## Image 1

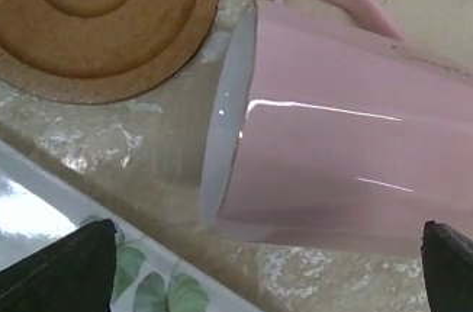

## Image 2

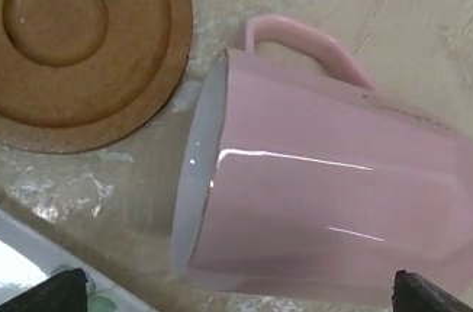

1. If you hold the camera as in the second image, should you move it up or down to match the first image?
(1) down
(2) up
(1) down
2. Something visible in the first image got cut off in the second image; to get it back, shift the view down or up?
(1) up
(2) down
(2) down
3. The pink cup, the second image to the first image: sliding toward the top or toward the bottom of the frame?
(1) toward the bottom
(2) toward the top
(2) toward the top
